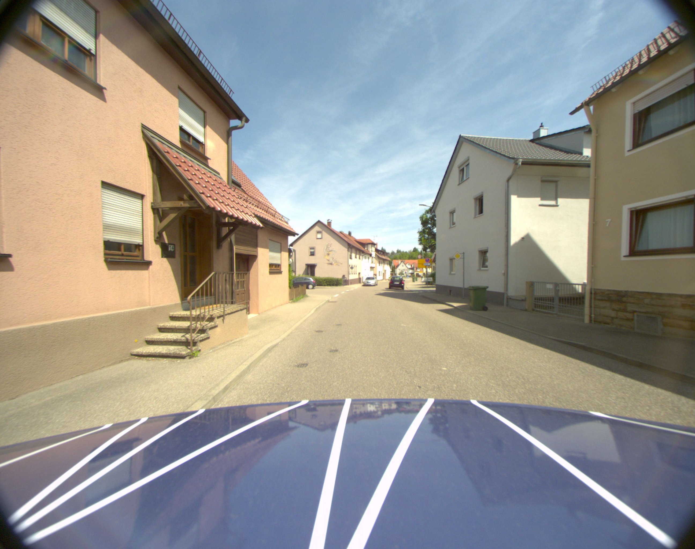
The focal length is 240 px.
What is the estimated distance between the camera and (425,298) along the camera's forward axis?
686 inches

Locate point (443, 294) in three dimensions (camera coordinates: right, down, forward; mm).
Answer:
(6960, 1290, 18009)

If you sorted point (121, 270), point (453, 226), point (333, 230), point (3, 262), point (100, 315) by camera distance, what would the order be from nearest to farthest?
point (3, 262) < point (100, 315) < point (121, 270) < point (453, 226) < point (333, 230)

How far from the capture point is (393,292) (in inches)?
951

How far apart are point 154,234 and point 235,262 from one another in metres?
3.77

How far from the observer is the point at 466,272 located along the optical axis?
14724mm

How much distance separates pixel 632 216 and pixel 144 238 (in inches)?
452

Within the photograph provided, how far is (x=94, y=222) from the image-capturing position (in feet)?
12.2

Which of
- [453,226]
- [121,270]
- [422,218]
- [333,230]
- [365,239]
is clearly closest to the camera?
[121,270]

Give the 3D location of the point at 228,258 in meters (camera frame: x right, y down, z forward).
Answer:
(-3.42, -0.54, 6.94)

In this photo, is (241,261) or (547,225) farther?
(547,225)

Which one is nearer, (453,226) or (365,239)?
(453,226)

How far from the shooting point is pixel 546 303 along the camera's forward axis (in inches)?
395

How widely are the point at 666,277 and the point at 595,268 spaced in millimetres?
1605

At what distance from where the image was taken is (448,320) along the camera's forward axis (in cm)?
946

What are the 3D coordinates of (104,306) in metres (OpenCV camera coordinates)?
(-3.82, 0.45, 3.81)

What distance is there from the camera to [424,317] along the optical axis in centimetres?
1003

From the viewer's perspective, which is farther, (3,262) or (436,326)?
(436,326)

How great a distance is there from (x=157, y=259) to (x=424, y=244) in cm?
2027

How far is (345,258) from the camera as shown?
35.7m

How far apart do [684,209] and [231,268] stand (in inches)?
438

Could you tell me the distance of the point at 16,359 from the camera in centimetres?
284

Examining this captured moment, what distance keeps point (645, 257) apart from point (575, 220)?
5.89 m
